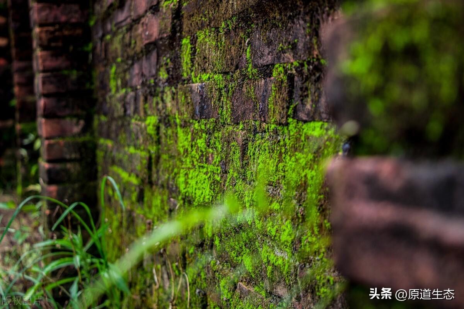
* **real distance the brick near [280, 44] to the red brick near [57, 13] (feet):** 4
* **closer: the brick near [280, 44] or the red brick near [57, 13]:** brick
